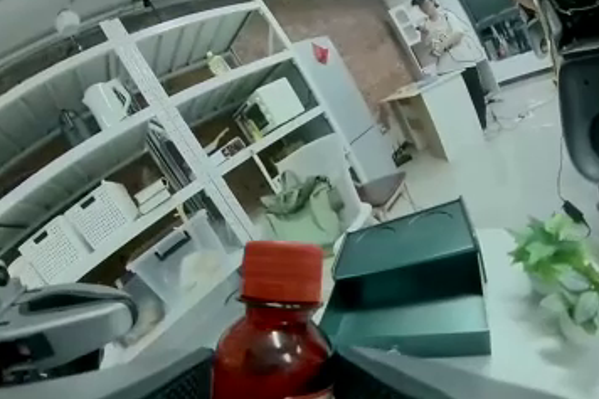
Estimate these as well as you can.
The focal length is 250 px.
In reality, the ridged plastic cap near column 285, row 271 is 32 mm wide.
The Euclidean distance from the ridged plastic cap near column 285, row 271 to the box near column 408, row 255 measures 349 mm.
